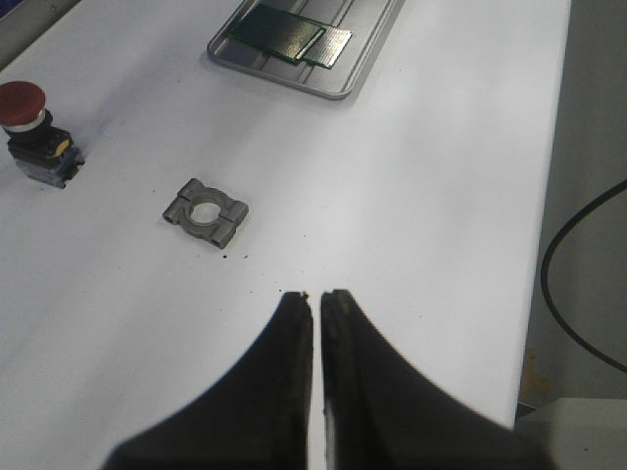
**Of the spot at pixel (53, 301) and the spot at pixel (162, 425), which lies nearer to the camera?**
The spot at pixel (162, 425).

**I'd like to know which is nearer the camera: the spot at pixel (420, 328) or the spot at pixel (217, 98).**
The spot at pixel (420, 328).

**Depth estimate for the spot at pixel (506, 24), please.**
0.514 m.

